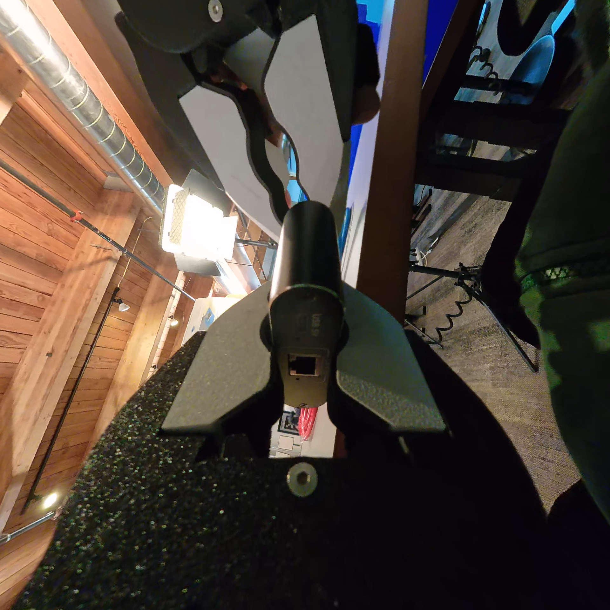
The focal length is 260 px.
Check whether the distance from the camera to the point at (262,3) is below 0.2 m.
Yes

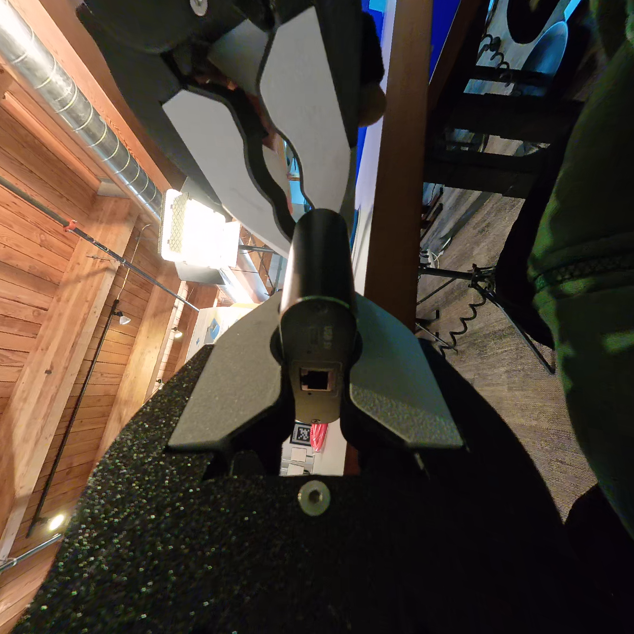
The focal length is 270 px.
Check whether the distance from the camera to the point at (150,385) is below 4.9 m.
Yes

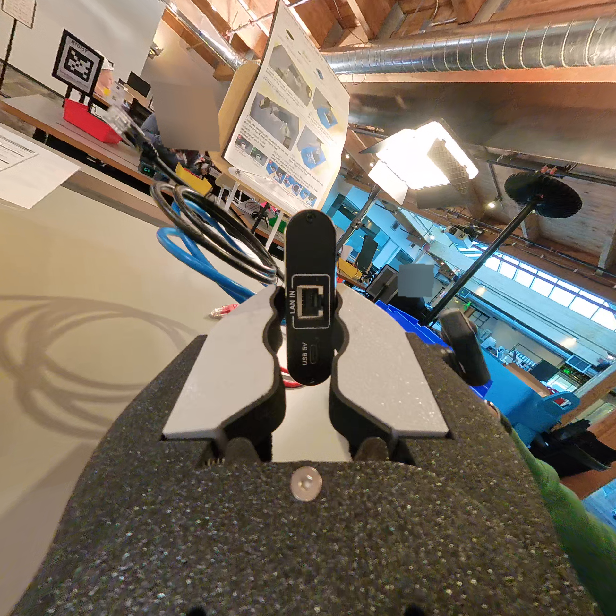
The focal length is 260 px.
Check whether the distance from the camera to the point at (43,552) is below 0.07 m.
No

